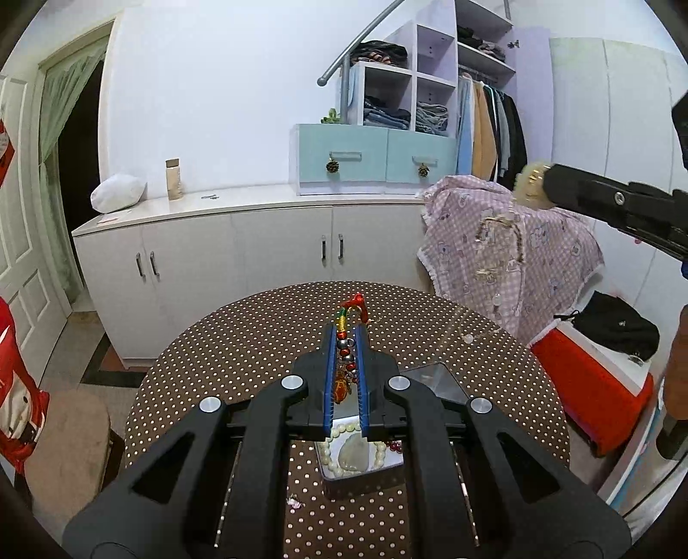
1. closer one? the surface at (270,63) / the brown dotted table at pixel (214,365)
The brown dotted table at pixel (214,365)
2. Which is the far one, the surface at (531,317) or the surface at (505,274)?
The surface at (531,317)
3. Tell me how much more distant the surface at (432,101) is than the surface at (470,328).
75.1 cm
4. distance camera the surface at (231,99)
104.0 cm
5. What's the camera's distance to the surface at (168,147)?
103.7 cm
